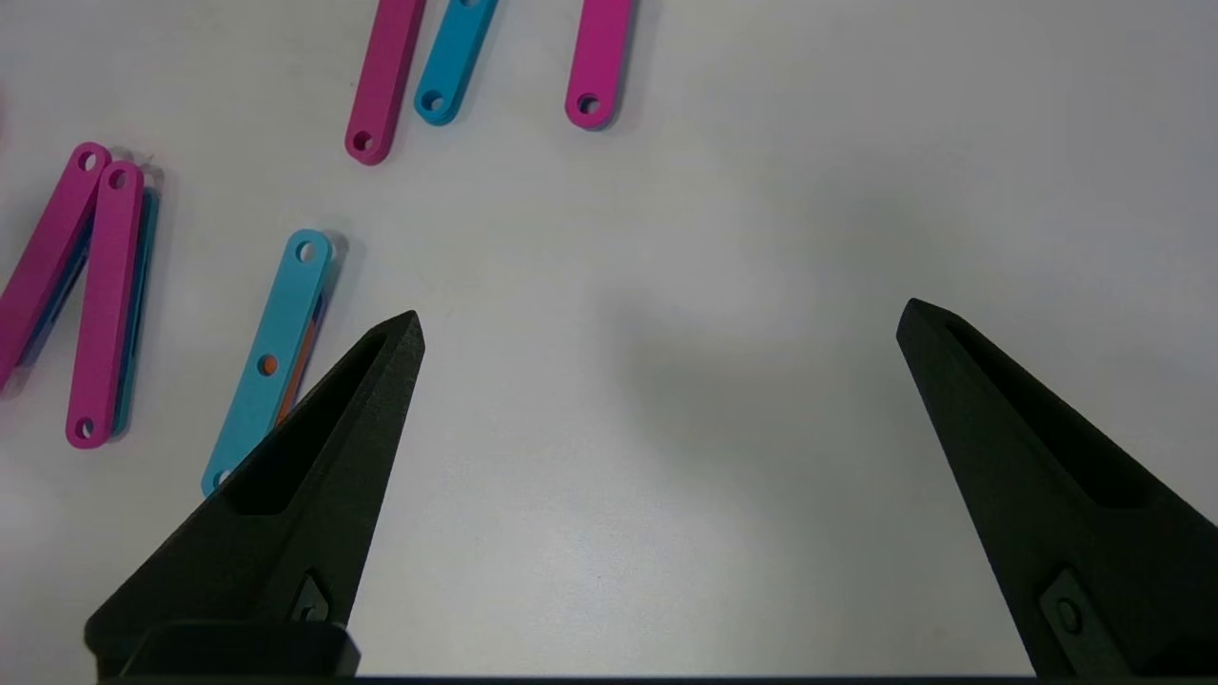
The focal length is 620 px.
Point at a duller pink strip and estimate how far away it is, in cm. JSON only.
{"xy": [602, 39], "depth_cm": 25.2}
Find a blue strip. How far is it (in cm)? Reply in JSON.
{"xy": [298, 288], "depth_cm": 25.8}
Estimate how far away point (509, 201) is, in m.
0.262
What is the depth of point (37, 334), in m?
0.284
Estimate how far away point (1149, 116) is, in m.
0.230
